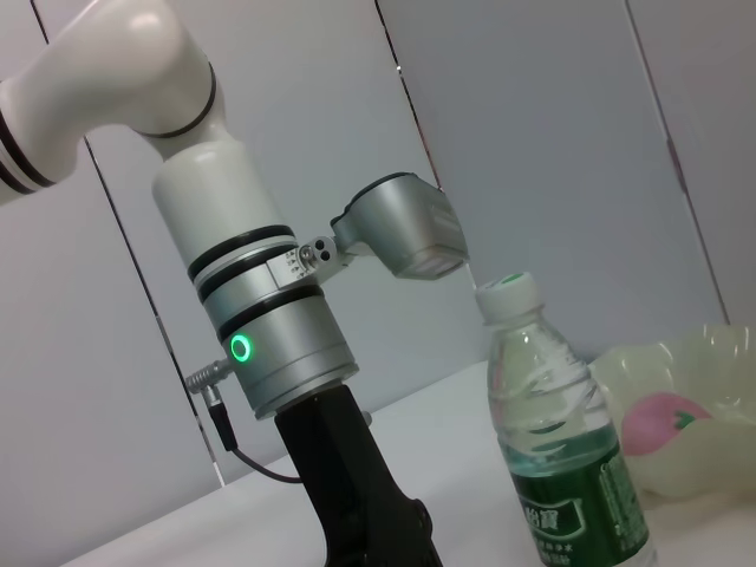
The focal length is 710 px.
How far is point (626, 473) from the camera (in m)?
0.37
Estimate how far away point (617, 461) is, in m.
0.36
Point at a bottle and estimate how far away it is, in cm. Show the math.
Position in the image: (552, 422)
Edge pixels: (501, 448), (607, 413)
Span in pixels = √((607 - 501)² + (448 - 413)²) = 112 px
True span ≈ 5.8 cm
Depth = focal length × true span / span in pixels = 710 × 5.8 / 112 = 36.8 cm
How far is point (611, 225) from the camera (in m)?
0.71
